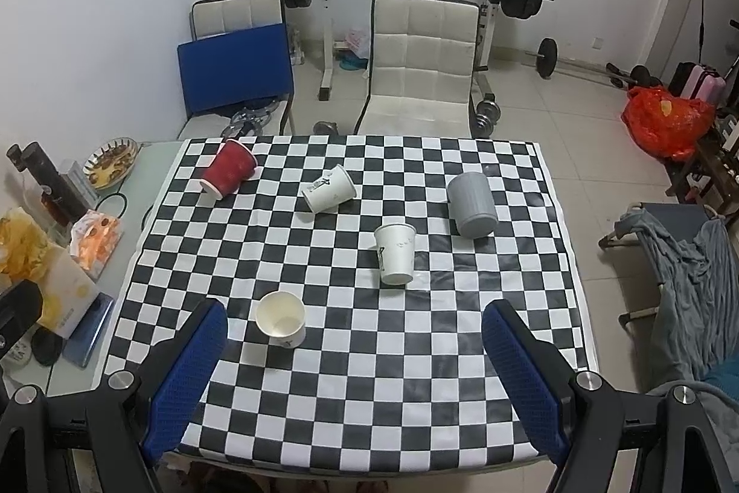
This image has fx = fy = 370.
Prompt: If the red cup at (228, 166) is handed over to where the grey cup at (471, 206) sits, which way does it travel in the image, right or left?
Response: Right.

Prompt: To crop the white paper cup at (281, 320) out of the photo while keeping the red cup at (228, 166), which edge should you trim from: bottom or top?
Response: Bottom.

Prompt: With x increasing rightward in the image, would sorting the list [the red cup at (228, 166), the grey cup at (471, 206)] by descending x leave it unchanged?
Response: No.

